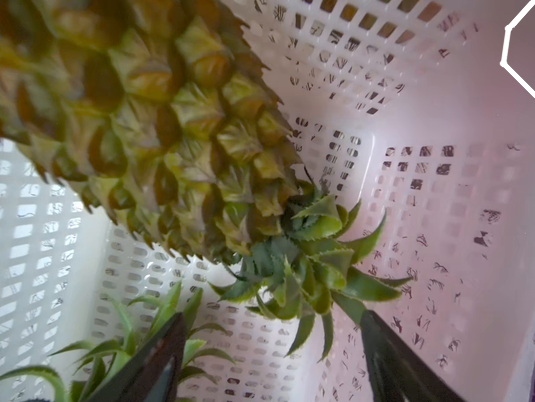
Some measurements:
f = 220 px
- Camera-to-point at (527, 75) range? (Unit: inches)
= 3.8
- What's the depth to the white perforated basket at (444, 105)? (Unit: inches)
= 5.0
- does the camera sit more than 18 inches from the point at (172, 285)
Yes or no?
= no
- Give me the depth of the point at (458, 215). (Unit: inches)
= 5.0
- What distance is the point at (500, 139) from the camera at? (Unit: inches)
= 4.4
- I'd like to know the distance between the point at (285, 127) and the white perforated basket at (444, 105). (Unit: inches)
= 4.1
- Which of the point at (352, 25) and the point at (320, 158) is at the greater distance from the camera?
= point at (320, 158)
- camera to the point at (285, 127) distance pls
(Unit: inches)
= 3.5
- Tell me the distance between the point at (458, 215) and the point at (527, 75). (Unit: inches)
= 2.6
